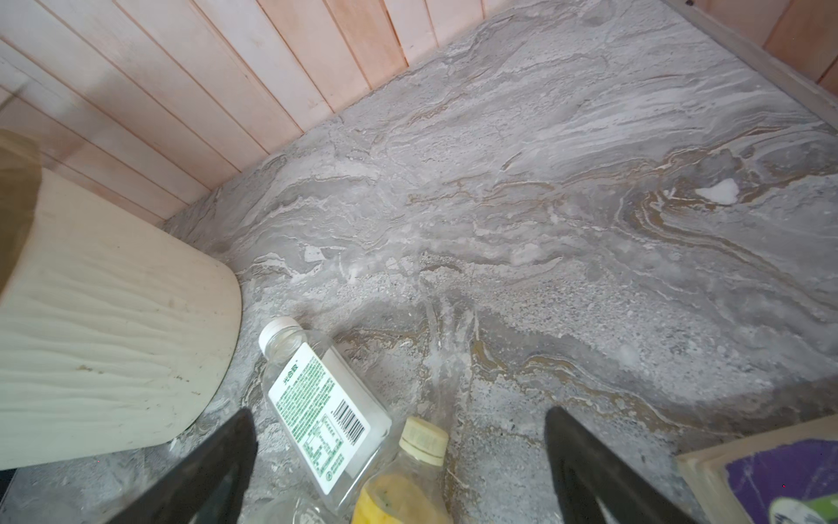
(1) The yellow bottle at (400, 497) — how much sideways and how much up or down to line up?
1. right 0.3 cm and down 10.8 cm 2. right 0.3 cm and up 10.8 cm
Solution: 1. right 0.3 cm and down 10.8 cm
(2) Would moving the gripper 20 cm in its pointing direction leave it still before the white-green bottle at (336, 419)?
1. No 2. Yes
Solution: 1. No
(3) The white-green bottle at (336, 419) - right of the hand or not?
1. No 2. Yes
Solution: 1. No
